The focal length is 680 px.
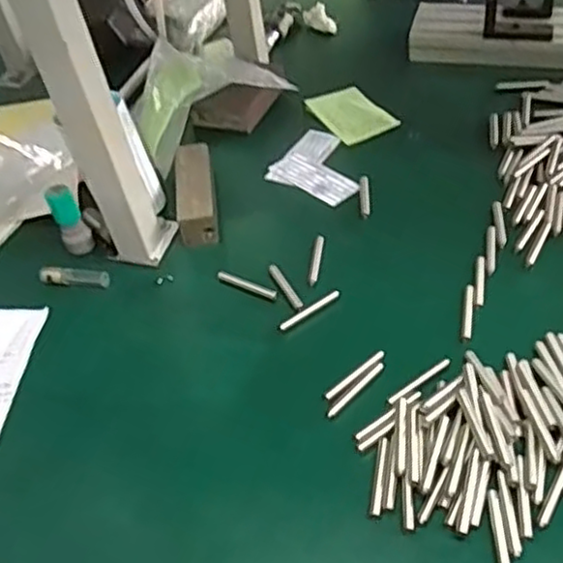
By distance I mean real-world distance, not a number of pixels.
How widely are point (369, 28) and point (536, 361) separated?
611 mm

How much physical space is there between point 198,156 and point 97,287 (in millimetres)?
169

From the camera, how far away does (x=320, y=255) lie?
1.970 ft

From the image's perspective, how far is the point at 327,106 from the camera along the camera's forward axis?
31.43 inches

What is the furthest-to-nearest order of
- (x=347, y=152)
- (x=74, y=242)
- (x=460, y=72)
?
(x=460, y=72) → (x=347, y=152) → (x=74, y=242)

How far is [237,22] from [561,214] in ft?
1.448

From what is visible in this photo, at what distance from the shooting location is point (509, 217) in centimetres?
60.7

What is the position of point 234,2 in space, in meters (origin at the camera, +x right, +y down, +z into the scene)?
(-0.046, -0.305, 0.823)

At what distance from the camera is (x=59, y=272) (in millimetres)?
623

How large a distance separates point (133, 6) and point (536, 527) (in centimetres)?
80.5

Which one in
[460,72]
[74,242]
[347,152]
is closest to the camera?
[74,242]

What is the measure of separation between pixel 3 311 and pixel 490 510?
1.419ft

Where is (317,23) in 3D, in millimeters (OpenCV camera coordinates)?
(54, -334, 953)

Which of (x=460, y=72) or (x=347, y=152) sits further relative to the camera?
(x=460, y=72)

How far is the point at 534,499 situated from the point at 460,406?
0.263 feet

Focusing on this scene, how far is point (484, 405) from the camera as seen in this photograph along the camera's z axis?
435 millimetres

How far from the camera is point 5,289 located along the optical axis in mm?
632

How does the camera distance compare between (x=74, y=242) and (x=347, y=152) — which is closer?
(x=74, y=242)

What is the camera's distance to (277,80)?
76.5 cm

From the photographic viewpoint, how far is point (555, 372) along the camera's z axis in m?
0.462

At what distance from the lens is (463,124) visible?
0.740 m

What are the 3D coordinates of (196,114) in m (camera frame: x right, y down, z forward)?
(-0.086, -0.176, 0.788)

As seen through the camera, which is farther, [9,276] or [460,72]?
[460,72]
